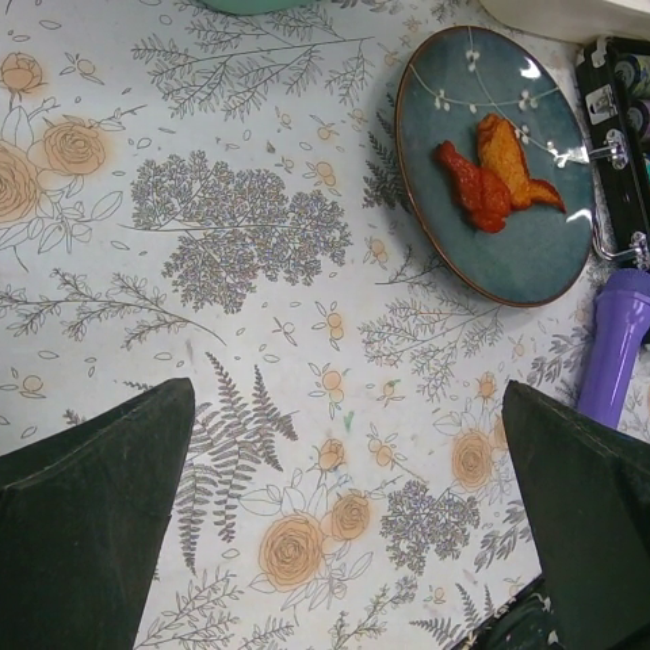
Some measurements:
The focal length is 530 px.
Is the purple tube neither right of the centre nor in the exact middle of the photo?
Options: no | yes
no
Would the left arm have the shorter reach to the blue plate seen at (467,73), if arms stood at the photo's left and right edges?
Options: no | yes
no
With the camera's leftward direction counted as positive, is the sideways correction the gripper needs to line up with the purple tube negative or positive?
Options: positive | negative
negative
